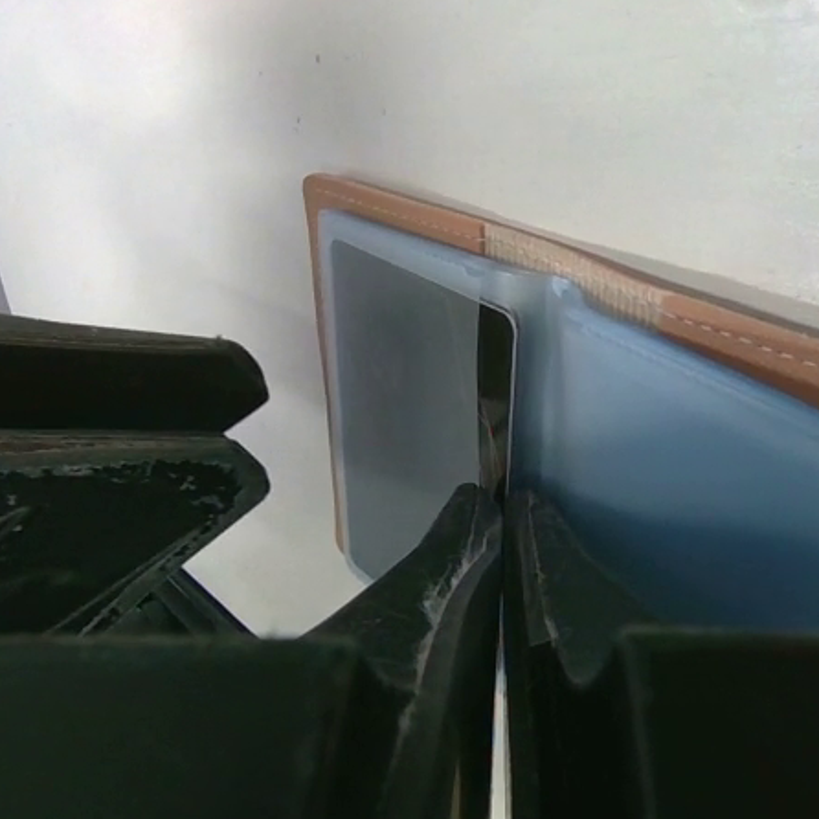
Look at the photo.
If you stood in front of the camera facing into its lens, which hand would be on the side of the wallet: right or left? -> left
Starting from the centre of the picture, which direction leads away from the card holder at 774,524, left or right? -> left
